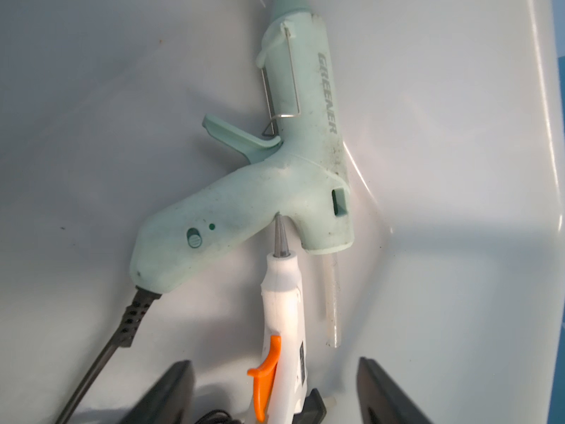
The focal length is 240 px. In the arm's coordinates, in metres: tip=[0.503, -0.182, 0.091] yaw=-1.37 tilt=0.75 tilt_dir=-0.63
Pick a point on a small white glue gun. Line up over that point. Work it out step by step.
Small white glue gun: pixel (284, 330)
Where the gripper would land: (217, 313)
Gap right in the picture: about 0.023 m
Gap up in the picture: about -0.003 m
Picture right, in the arm's axes = (cos(yaw), sin(yaw)) = (cos(-1.37), sin(-1.37)) = (0.199, -0.980)
Picture up, in the arm's axes = (-sin(yaw), cos(yaw)) = (0.980, 0.199)
Move = gap right * picture right + gap up * picture up = 0.023 * (0.199, -0.980) + (-0.003) * (0.980, 0.199) = (0.002, -0.023) m
New position = tip + move = (0.503, -0.182) + (0.002, -0.023) = (0.505, -0.205) m
Length of the move = sqrt(0.002^2 + (-0.023)^2) = 0.023 m
Already lined up (within 0.02 m)? 0.023 >= 0.02, so no
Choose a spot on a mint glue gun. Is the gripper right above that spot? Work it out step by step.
Mint glue gun: pixel (274, 191)
Where the gripper would land: (217, 313)
Gap right in the picture: about 0.018 m
Gap up in the picture: about 0.069 m
Picture right, in the arm's axes = (cos(yaw), sin(yaw)) = (cos(-1.37), sin(-1.37)) = (0.199, -0.980)
Picture up, in the arm's axes = (-sin(yaw), cos(yaw)) = (0.980, 0.199)
Move = gap right * picture right + gap up * picture up = 0.018 * (0.199, -0.980) + 0.069 * (0.980, 0.199) = (0.071, -0.004) m
New position = tip + move = (0.503, -0.182) + (0.071, -0.004) = (0.574, -0.186) m
Length of the move = sqrt(0.071^2 + (-0.004)^2) = 0.071 m
Lined up (within 0.02 m)? 0.071 >= 0.02, so no
